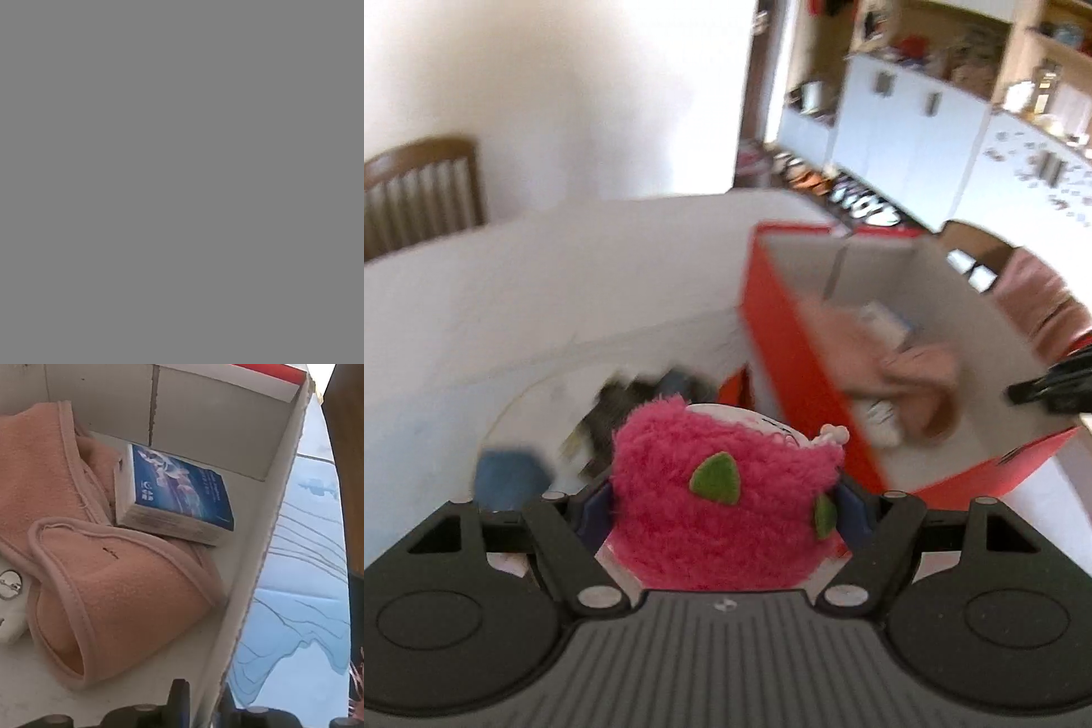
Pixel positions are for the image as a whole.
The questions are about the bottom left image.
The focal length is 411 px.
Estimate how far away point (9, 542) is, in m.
0.210
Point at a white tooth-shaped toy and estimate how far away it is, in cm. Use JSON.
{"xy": [4, 603], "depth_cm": 21.7}
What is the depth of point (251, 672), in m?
0.244
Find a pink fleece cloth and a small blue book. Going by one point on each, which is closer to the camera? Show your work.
Pink fleece cloth: at (100, 576), depth ≈ 19.1 cm
Small blue book: at (178, 499), depth ≈ 24.1 cm
Compare the depths: 19.1 < 24.1
Closer: pink fleece cloth
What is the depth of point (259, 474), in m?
0.311
